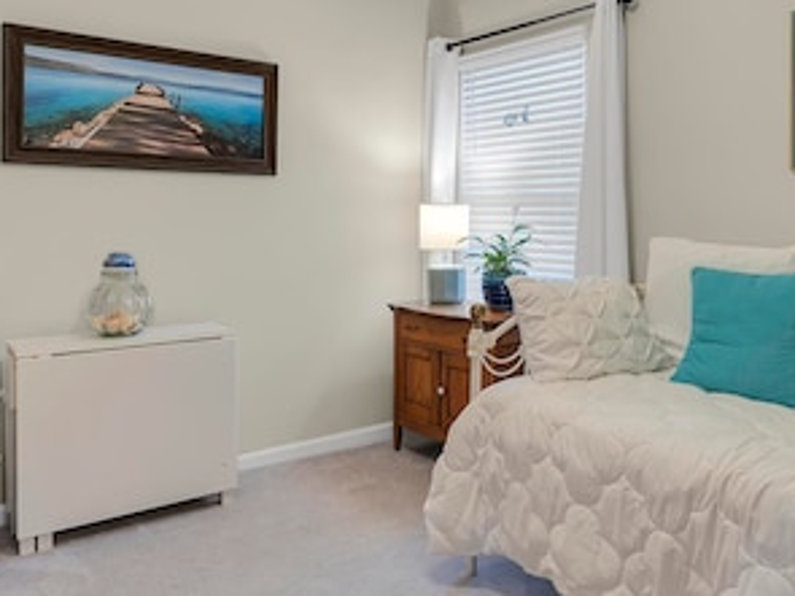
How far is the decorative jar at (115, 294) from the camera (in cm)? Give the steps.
Opposite edges: (119, 251), (119, 337)
Physical size: about 34.6 cm
Size in the image = 337 - 251 = 86 px
Focal length: about 750 px
Depth = focal length * physical size / size in the image = 750 * 34.6 / 86 = 301.7 cm
